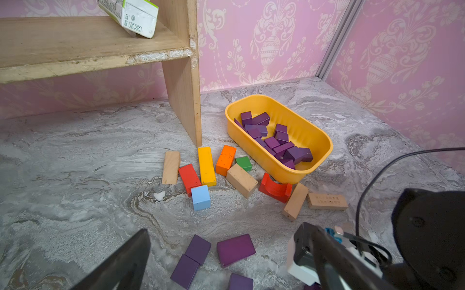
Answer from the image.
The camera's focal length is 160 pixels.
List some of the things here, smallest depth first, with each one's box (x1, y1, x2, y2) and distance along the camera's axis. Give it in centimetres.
- wooden shelf: [0, 16, 192, 83], 18.8 cm
- purple block: [170, 255, 199, 290], 22.8 cm
- purple block: [217, 234, 256, 268], 24.6 cm
- purple block: [185, 235, 211, 265], 24.9 cm
- light blue block: [191, 185, 210, 211], 28.7 cm
- natural wooden block: [283, 182, 309, 221], 30.7 cm
- natural wooden block: [226, 163, 258, 198], 32.0 cm
- natural wooden block: [307, 191, 348, 210], 32.2 cm
- yellow block: [198, 147, 217, 187], 34.0 cm
- natural wooden block: [162, 151, 180, 184], 34.4 cm
- orange block: [216, 145, 237, 176], 34.8 cm
- green block: [235, 156, 252, 172], 36.9 cm
- purple block: [273, 142, 294, 159], 37.8 cm
- purple block: [299, 148, 313, 162], 39.2 cm
- purple block: [264, 137, 280, 149], 39.5 cm
- purple block: [274, 131, 289, 145], 40.8 cm
- yellow plastic bin: [225, 95, 333, 184], 42.3 cm
- purple block: [241, 111, 252, 126], 44.5 cm
- purple block: [252, 112, 270, 125], 46.7 cm

